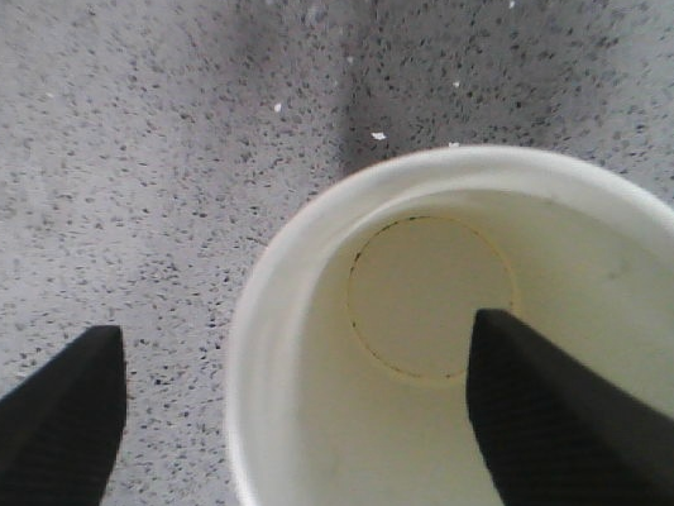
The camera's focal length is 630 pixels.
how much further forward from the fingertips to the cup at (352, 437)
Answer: ~0.034 m.
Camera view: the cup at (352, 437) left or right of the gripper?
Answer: Right.
